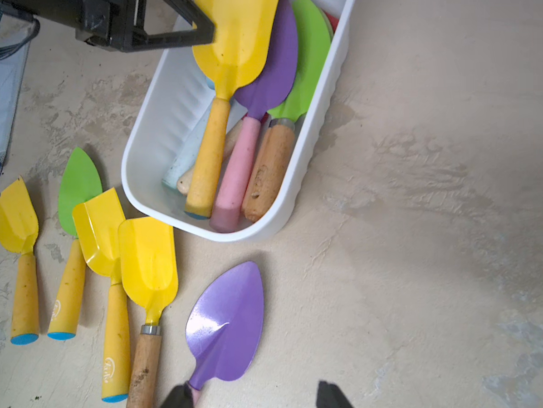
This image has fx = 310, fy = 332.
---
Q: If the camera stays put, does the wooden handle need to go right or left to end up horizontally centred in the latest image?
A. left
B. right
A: B.
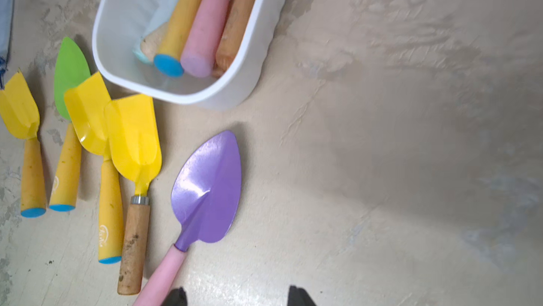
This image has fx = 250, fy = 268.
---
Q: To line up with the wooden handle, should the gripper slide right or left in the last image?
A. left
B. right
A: A.
